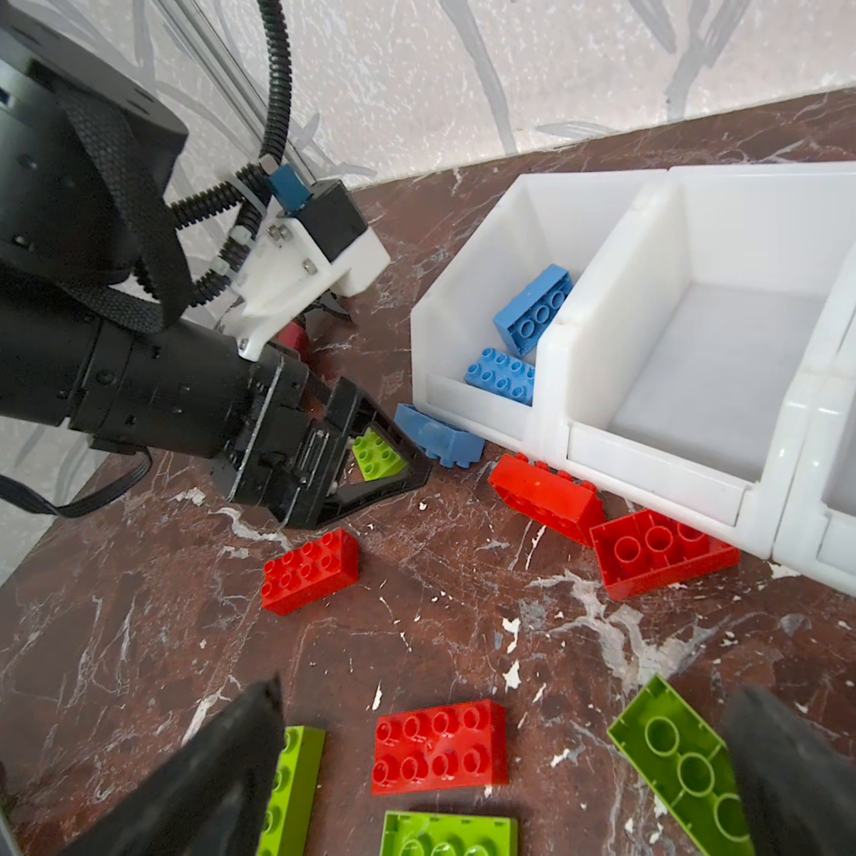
Suppose a robot drags the upturned lime lego at column 683, row 757 a little to the right. Relative to the image, is that away from the centre or toward the centre? Away from the centre
Ignoring the half of the frame that the upturned lime lego at column 683, row 757 is missing from, which half remains to look at, left or right? Right
